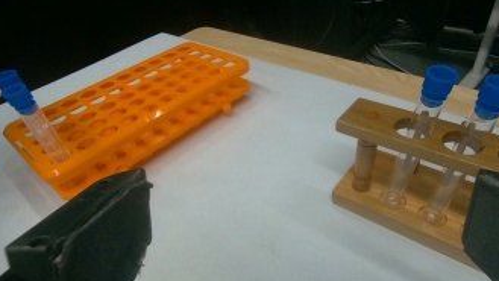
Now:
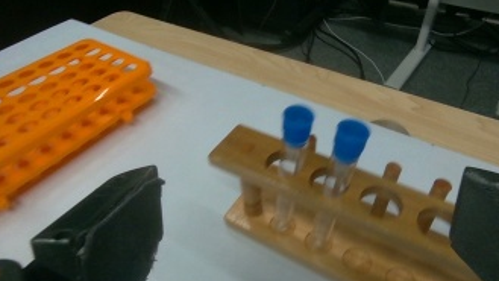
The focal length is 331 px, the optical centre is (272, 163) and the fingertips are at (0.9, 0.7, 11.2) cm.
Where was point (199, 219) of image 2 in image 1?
[305, 196]
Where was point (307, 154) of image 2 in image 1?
[435, 120]
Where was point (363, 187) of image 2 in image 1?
out of view
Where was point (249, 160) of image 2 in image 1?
[377, 125]
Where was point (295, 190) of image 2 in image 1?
[428, 148]
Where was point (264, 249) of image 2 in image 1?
[374, 224]
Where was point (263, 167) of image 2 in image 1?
[392, 131]
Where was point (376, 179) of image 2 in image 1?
out of view
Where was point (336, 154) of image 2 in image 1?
[478, 110]
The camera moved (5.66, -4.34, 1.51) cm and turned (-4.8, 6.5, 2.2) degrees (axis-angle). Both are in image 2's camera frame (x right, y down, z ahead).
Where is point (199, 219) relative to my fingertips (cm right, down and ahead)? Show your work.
Same point in image 1: (305, 196)
Lens distortion: small
Corrected for the turn = (305, 196) rotated by (4.8, -6.5, -2.2) degrees = (268, 167)
Shift in x = 268 - 199 = 69 px
Pixels from centre = 268 - 272 = -4 px
Depth = (focal length * move right - pixels from centre * move ahead) / shift = (331 * 5.66 - (-4) * 1.51) / 69 = (1873.46 - (-6.04)) / 69 = 1879.5 / 69 = 27.2 cm
Right of the camera = (x - centre x) * depth / focal length = (199 - 272) * 27.2 / 331 = -6.0 cm
Down from the camera = (y - centre y) * depth / focal length = (219 - 163) * 27.2 / 331 = 4.6 cm
Offset = (right, down, depth) - fingertips = (-6.0, 4.6, 27.2) - (0.9, 0.7, 11.2) = (-6.9, 3.9, 16.0) cm
Is that point where the fingertips would close? no
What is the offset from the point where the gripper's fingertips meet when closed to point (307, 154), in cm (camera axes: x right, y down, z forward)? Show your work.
Same point in image 1: (435, 120)
Lens distortion: small
Corrected for the turn = (435, 120) rotated by (4.8, -6.5, -2.2) degrees = (390, 89)
Shift in x = 390 - 307 = 83 px
Pixels from centre = 390 - 272 = 118 px
Depth = (focal length * move right - pixels from centre * move ahead) / shift = (331 * 5.66 - 118 * 1.51) / 83 = (1873.46 - 178.18) / 83 = 1695.28 / 83 = 20.4 cm
Right of the camera = (x - centre x) * depth / focal length = (307 - 272) * 20.4 / 331 = 2.2 cm
Down from the camera = (y - centre y) * depth / focal length = (154 - 163) * 20.4 / 331 = -0.6 cm
Offset = (right, down, depth) - fingertips = (2.2, -0.6, 20.4) - (0.9, 0.7, 11.2) = (1.3, -1.3, 9.2) cm
Is that point where the fingertips would close? no
